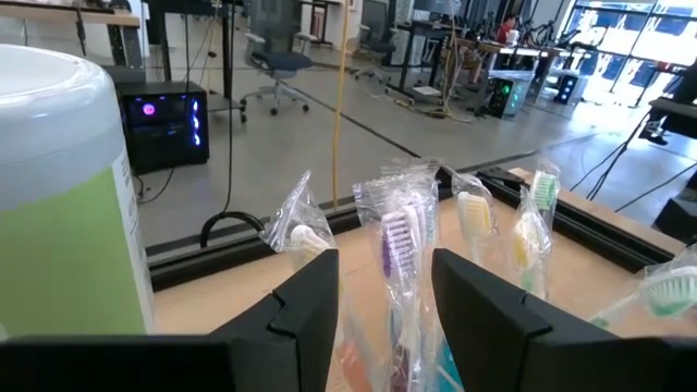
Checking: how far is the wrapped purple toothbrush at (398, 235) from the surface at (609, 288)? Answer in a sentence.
The direct distance between the wrapped purple toothbrush at (398, 235) and the surface at (609, 288) works out to 41 cm.
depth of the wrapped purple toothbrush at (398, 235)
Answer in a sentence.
The wrapped purple toothbrush at (398, 235) appears at a camera distance of 14 cm.
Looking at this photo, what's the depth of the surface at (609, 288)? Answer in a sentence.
As far as I can tell, the surface at (609, 288) is 42 cm from the camera.
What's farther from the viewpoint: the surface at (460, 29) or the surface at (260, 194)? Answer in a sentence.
Of the surface at (460, 29) and the surface at (260, 194), the camera is farther from the surface at (460, 29).
